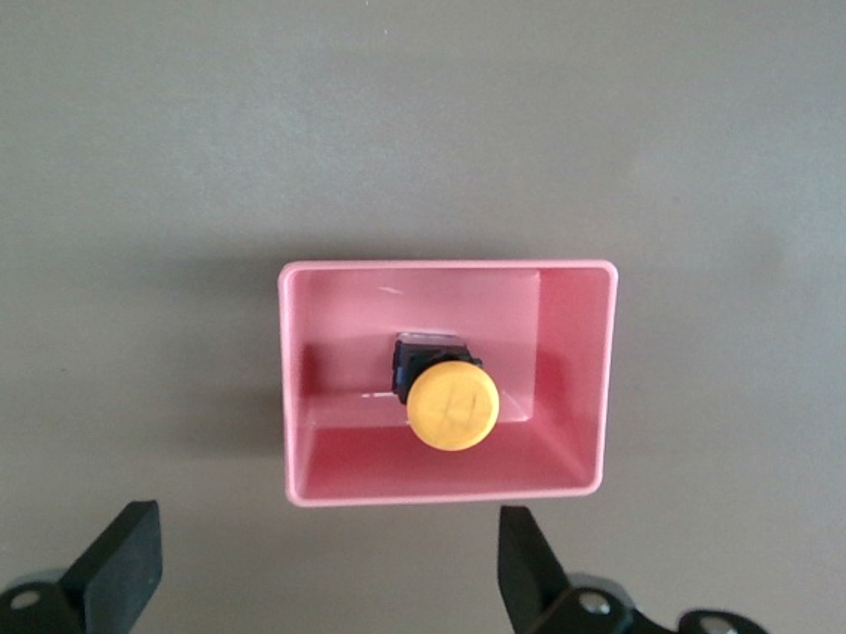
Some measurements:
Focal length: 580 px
Operator: To keep away from the yellow button at x=453, y=398, should the gripper head left or head right?
Robot: Left.
Operator: As seen in the picture, which way should the gripper move horizontally to close the gap between itself and the pink bin at x=536, y=319?
Robot: Right.
Operator: Will moving the gripper forward by 3.7 inches undershoot the pink bin at x=536, y=319 at the fingertips?
Robot: Yes.
